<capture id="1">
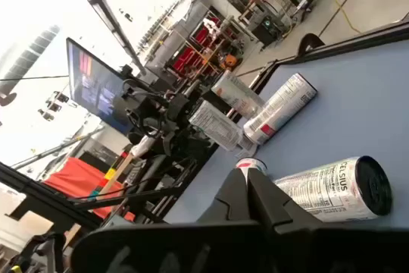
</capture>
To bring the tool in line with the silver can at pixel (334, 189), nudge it right.
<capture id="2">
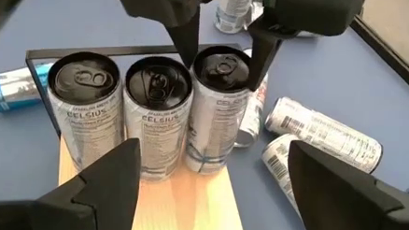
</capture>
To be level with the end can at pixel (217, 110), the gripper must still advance 140 mm.
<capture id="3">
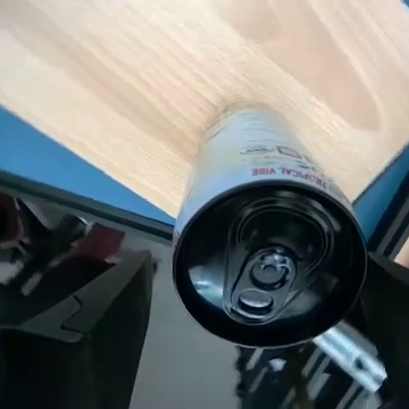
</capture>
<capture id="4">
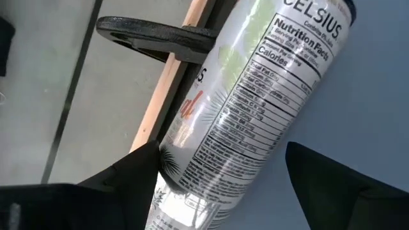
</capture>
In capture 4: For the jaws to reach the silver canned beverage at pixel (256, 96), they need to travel 9 mm to the right, 34 mm up and 17 mm back.
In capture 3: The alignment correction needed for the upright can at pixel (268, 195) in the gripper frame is 0 mm to the right and 24 mm up.
